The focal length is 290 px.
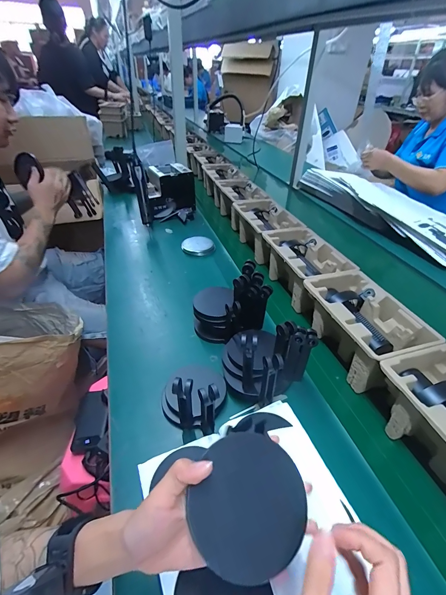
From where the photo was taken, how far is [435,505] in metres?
0.39

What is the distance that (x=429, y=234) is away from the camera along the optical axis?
3.098 ft

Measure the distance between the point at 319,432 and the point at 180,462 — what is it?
1.086 feet

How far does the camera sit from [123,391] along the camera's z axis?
50.2 centimetres

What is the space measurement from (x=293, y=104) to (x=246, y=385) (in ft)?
8.33

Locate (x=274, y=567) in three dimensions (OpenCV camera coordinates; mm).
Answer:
(38, 198, 212)

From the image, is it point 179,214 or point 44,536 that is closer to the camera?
point 44,536

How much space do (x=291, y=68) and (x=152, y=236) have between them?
7.339ft

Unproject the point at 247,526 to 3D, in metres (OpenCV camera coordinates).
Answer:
(0.019, 0.178, 0.225)

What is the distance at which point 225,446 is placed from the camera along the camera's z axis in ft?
0.82

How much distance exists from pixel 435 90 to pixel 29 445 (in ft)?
6.52

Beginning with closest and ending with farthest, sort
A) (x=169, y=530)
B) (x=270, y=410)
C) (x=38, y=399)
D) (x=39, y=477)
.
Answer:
1. (x=169, y=530)
2. (x=270, y=410)
3. (x=38, y=399)
4. (x=39, y=477)

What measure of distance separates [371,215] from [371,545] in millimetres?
1074

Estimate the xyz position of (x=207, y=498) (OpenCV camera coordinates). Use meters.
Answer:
(-0.012, 0.161, 0.233)

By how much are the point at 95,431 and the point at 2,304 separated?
431mm

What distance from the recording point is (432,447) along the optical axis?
0.42 meters

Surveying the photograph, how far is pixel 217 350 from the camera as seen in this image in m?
0.58

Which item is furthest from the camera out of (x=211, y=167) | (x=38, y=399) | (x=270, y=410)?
(x=211, y=167)

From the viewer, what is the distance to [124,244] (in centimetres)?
91.5

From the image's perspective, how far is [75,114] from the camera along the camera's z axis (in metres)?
1.44

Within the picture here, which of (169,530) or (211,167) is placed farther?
(211,167)

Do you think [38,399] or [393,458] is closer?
[393,458]

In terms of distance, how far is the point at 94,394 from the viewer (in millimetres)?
771
